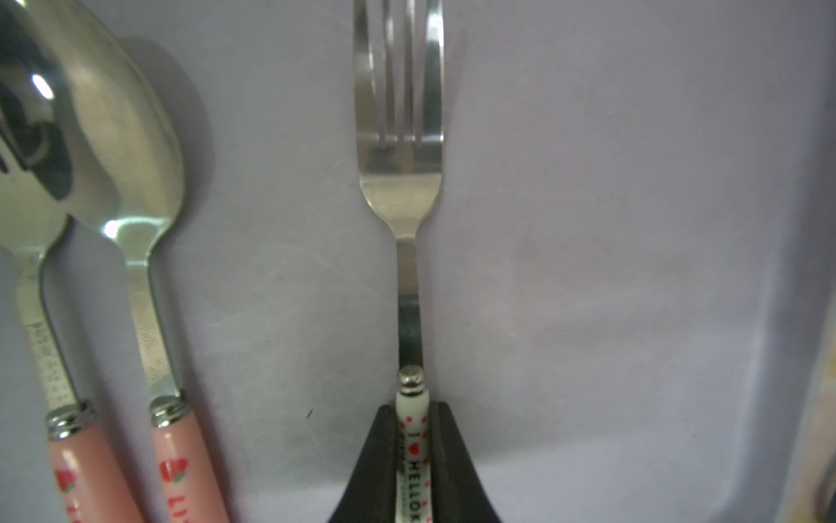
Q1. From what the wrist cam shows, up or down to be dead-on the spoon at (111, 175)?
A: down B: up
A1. B

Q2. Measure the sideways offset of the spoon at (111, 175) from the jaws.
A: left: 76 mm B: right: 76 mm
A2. A

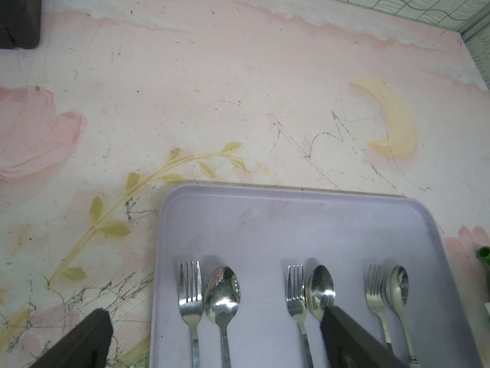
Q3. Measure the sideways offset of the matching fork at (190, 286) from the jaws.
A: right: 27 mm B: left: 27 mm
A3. B

